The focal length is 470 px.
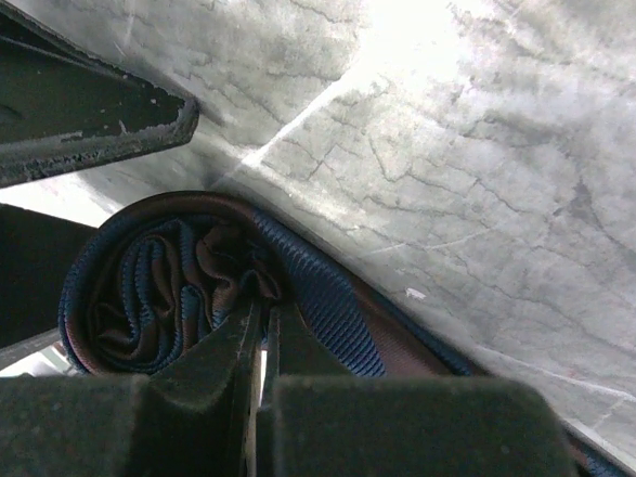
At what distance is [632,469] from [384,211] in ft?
0.282

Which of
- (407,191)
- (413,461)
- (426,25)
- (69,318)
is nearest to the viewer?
(413,461)

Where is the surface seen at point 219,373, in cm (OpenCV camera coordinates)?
(-1.7, 2.3, 7.8)

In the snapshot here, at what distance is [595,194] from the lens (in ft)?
0.233

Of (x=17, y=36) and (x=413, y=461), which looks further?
(x=17, y=36)

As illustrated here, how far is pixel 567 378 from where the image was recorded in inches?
4.12

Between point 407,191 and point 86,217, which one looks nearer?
point 407,191

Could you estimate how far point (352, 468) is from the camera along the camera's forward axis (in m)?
0.030

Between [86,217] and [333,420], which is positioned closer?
[333,420]

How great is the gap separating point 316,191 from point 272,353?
3.8cm

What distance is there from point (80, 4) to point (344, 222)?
0.081 metres

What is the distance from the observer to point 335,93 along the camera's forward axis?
8.4 cm

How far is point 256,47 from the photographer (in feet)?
0.284

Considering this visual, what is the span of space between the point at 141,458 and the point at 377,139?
0.067 meters

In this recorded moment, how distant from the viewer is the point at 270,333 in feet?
0.347

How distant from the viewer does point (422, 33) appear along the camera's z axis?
6.8cm

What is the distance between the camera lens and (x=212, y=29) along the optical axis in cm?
9.0

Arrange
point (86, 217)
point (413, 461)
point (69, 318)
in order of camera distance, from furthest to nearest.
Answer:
point (86, 217)
point (69, 318)
point (413, 461)

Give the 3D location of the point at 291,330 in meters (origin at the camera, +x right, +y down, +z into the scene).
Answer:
(-0.006, 0.020, 0.102)

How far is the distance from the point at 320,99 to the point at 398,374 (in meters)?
0.072

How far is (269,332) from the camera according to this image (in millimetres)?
109

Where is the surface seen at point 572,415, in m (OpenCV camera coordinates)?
(0.059, 0.041, 0.113)

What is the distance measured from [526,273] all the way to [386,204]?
0.029 meters
